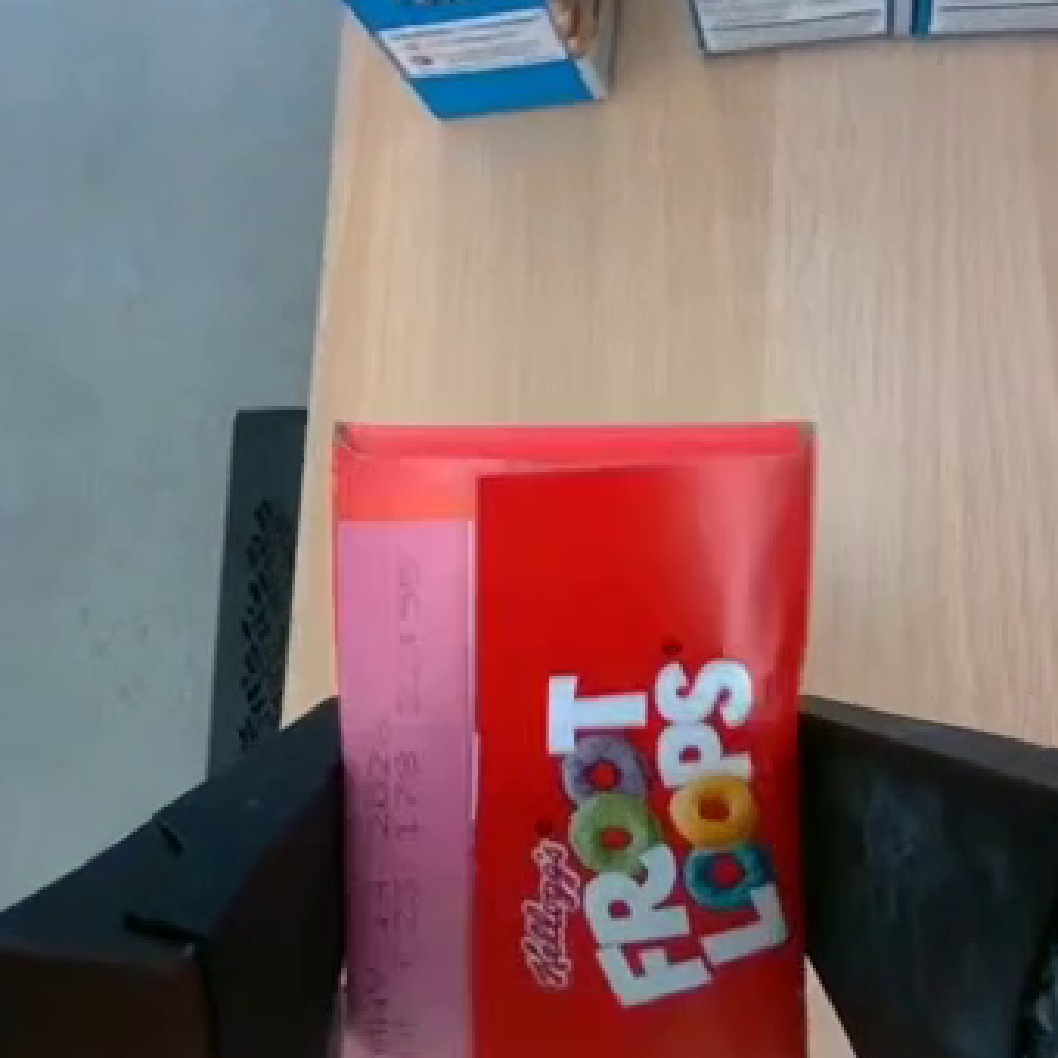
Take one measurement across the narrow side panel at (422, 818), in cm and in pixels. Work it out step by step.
True size ≈ 1.0 cm
Endpoints: (348, 819), (469, 818)
Size in the image = √((469 − 348)² + (819 − 818)²) = 121 px
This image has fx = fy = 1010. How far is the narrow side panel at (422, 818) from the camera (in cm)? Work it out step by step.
Distance = focal length × true size / size in the image = 1010 × 1.0 / 121 = 8.3 cm
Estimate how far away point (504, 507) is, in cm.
8.2
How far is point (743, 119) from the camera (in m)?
0.216
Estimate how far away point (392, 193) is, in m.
0.245
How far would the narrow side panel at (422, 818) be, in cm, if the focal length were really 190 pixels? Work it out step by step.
Distance = focal length × true size / size in the image = 190 × 1.0 / 121 = 1.6 cm
